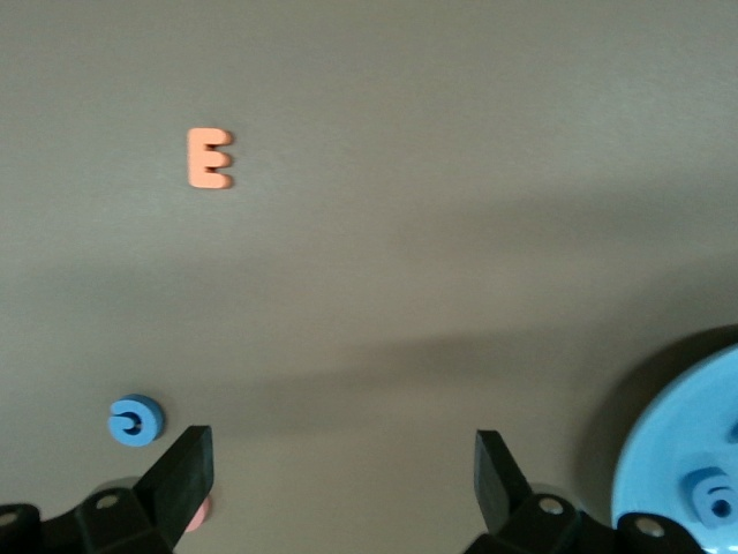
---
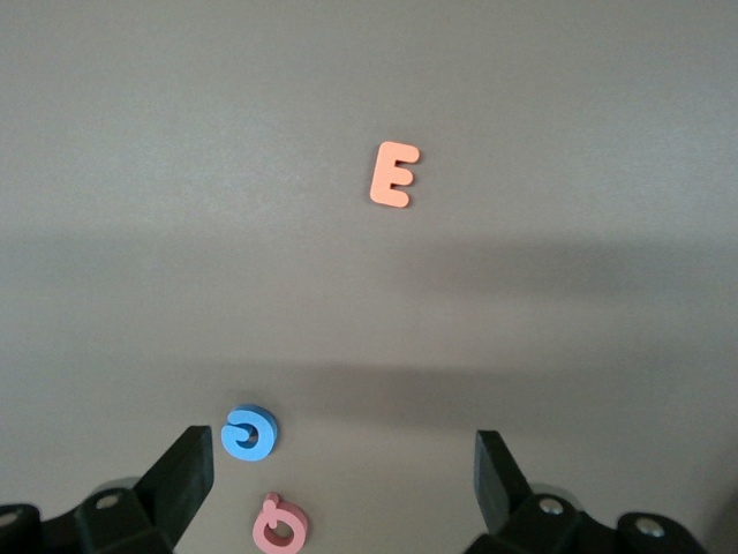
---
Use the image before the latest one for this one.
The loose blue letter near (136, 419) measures 0.034 m across.
